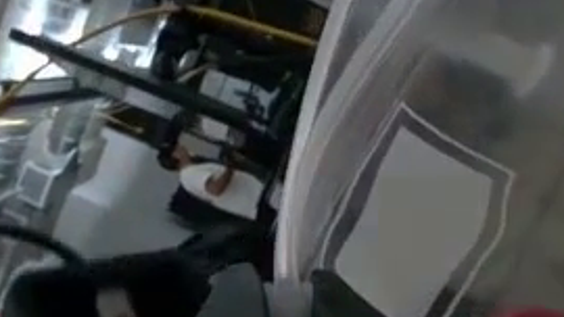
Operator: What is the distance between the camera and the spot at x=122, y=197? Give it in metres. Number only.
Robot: 5.308
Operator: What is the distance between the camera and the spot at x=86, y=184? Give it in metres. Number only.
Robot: 5.357
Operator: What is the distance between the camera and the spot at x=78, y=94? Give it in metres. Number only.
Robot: 4.370
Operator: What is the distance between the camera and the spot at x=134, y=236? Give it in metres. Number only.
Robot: 5.259
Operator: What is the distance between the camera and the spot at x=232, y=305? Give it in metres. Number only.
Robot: 0.087
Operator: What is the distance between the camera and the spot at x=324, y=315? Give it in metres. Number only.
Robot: 0.084
